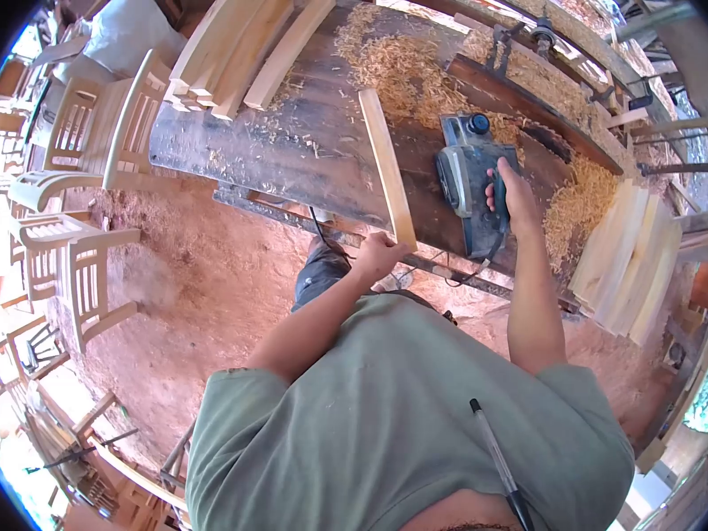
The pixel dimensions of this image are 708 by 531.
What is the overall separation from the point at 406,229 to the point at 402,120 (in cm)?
26.4

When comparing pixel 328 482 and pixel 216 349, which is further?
pixel 216 349

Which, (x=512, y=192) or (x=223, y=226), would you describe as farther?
(x=223, y=226)

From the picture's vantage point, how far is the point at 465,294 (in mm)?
1299

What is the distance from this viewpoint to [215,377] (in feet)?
0.97

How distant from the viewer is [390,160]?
1.724 ft

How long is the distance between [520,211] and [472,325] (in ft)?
3.81

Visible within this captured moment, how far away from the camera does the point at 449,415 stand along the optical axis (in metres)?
0.21

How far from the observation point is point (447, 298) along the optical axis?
1.35 m

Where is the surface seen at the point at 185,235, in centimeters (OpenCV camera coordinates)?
(-96.1, -17.3, 132.9)

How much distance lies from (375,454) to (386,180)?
0.49 meters

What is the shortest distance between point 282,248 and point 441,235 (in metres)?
0.94

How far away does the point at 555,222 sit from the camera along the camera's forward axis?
0.57 m

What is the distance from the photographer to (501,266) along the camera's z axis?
596 millimetres

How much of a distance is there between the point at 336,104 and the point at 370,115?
10.1 centimetres

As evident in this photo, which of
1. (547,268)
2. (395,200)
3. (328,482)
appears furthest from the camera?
(395,200)

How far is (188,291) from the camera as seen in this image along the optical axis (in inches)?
54.56

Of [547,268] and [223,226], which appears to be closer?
[547,268]

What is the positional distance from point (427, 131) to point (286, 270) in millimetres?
1019

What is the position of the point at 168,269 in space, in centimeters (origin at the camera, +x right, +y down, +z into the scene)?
(-111.1, 2.2, 135.3)

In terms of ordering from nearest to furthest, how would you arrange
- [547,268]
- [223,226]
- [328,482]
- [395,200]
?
[328,482], [547,268], [395,200], [223,226]

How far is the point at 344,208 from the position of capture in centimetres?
59.7

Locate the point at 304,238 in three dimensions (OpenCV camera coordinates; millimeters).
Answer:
(-246, -130, 1324)
